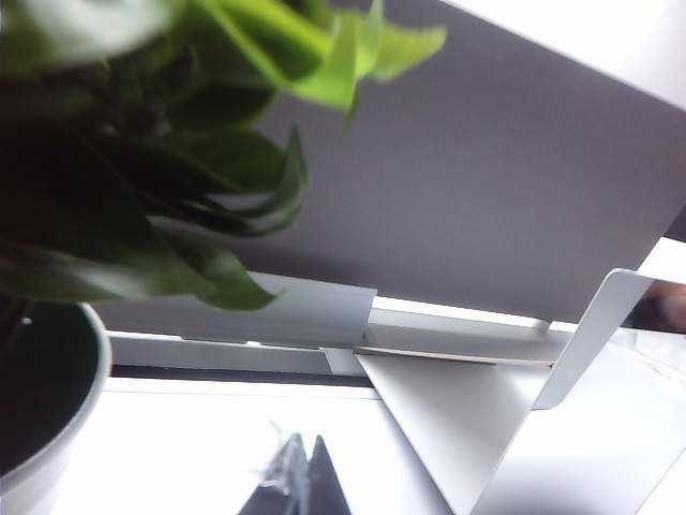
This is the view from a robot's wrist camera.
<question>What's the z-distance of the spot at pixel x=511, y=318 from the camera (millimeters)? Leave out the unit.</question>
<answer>745</answer>
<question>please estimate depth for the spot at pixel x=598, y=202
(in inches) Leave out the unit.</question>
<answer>24.2</answer>
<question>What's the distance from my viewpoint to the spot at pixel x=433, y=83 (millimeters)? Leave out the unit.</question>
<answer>473</answer>
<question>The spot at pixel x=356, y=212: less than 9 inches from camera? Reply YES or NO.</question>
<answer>NO</answer>
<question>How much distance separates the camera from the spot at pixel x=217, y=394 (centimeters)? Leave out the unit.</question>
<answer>40.4</answer>
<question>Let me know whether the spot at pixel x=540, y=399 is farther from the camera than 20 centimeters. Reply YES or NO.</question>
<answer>YES</answer>
